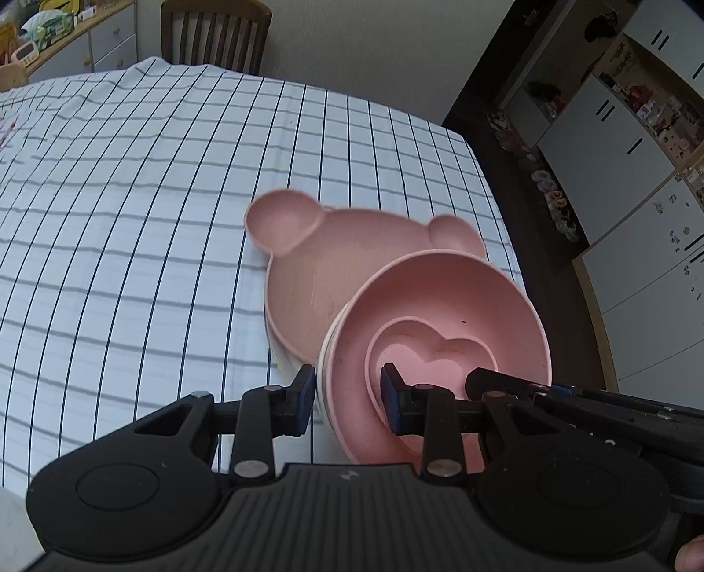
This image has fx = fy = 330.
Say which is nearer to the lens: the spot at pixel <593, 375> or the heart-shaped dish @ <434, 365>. heart-shaped dish @ <434, 365>
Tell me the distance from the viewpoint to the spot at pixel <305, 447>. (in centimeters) 25.2
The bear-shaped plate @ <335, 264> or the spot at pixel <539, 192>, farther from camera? spot at pixel <539, 192>
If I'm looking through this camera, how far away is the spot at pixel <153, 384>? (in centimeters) 23.6
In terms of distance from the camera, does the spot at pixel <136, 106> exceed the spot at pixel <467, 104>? No.
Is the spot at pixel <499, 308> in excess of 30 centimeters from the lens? No.
